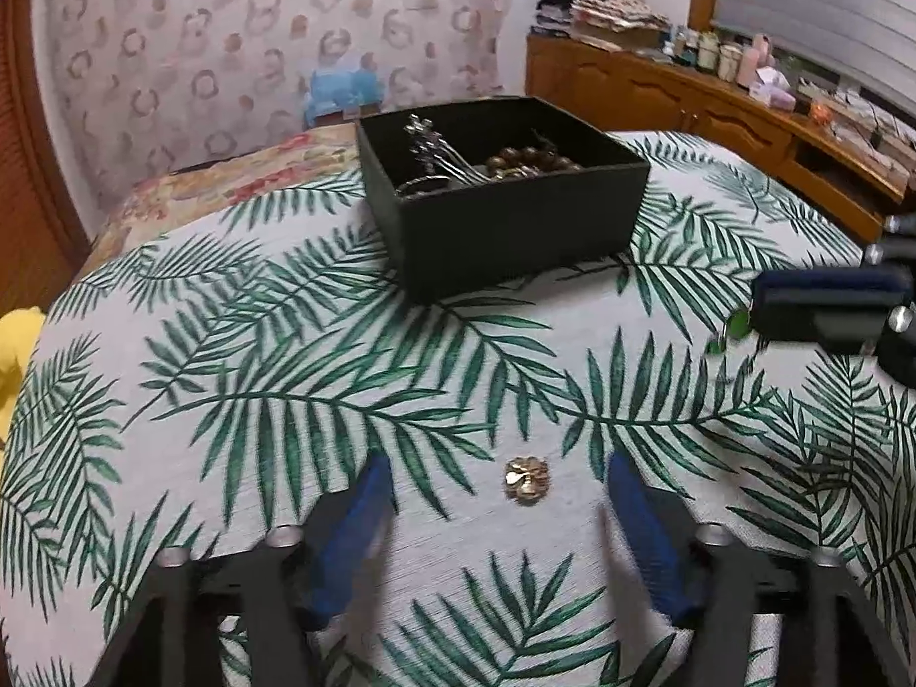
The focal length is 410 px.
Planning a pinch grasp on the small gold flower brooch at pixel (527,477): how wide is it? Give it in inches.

0.6 inches

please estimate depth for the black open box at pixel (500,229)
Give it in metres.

0.174 metres

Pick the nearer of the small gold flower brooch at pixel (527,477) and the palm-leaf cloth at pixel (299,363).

the small gold flower brooch

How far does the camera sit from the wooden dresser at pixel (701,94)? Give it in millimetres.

1074 millimetres

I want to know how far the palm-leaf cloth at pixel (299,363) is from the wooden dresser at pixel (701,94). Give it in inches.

58.2 inches

